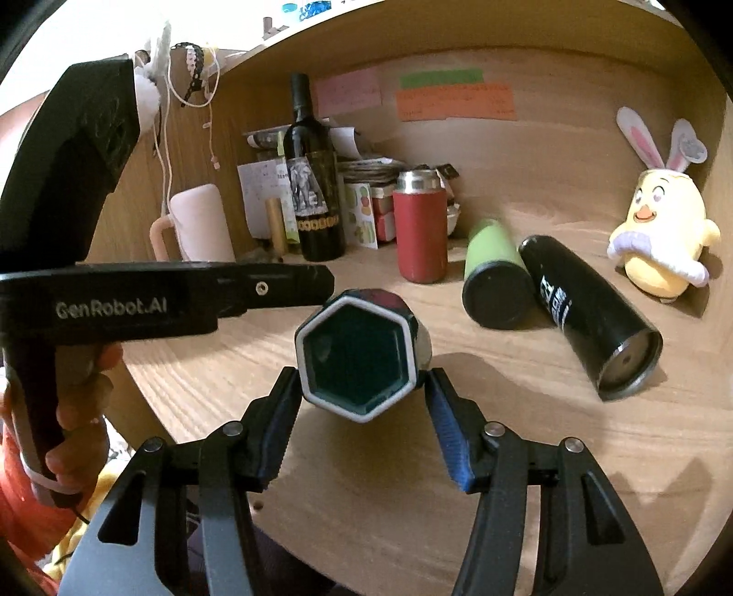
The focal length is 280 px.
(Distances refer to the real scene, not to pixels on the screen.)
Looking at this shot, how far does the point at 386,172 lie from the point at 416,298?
221mm

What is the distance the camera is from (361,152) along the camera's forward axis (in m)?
0.418

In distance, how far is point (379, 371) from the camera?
0.104m

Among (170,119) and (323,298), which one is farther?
(170,119)

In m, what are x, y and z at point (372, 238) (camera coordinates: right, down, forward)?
(0.019, -0.108, 0.454)

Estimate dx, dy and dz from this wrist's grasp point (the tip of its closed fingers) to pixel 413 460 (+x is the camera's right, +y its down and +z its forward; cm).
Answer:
(2.9, 5.2, 1.2)

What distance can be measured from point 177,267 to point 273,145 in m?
0.479

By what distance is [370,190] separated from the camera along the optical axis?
0.413 m

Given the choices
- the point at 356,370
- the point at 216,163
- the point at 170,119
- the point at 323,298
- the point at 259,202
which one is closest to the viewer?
the point at 356,370

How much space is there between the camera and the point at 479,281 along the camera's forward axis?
0.725 ft

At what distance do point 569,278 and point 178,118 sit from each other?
574 mm

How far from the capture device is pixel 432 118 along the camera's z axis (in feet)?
1.320

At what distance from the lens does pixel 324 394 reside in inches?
4.22

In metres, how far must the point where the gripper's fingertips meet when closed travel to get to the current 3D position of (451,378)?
0.093

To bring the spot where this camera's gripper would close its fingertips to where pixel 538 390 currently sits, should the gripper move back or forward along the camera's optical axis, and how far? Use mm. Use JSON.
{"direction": "forward", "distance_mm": 38}

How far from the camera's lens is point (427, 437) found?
0.504 ft

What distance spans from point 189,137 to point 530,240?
1.756ft

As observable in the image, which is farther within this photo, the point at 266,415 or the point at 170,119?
the point at 170,119

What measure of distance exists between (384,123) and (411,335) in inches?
19.48

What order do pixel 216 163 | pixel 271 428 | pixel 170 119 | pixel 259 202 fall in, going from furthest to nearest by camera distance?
pixel 259 202
pixel 216 163
pixel 170 119
pixel 271 428

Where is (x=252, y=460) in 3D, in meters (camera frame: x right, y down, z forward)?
(-0.031, 0.044, 0.067)

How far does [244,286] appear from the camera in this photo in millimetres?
100

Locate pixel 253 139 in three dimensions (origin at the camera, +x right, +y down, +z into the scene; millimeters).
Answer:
(-200, -306, 434)

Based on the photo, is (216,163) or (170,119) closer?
(170,119)

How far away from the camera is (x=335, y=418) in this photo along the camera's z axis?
174 mm

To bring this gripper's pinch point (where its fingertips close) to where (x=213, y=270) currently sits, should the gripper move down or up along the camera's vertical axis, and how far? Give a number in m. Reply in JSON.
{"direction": "up", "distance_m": 0.046}

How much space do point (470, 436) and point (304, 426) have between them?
0.127 meters
